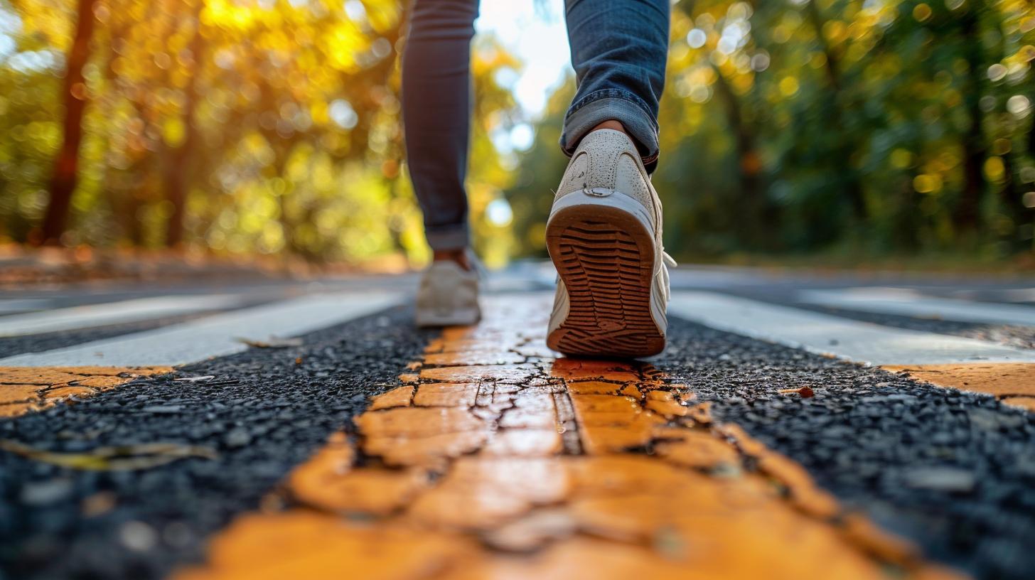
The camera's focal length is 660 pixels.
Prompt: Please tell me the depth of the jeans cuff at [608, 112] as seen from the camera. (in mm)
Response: 587 millimeters

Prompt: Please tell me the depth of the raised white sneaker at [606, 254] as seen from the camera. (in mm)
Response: 555 millimeters

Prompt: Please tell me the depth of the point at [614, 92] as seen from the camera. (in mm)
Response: 594 millimeters

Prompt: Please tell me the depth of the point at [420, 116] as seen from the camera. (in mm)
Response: 819 millimeters

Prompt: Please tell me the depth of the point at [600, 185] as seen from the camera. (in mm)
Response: 549 millimeters

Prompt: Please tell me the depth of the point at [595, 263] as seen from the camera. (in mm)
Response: 560 millimeters

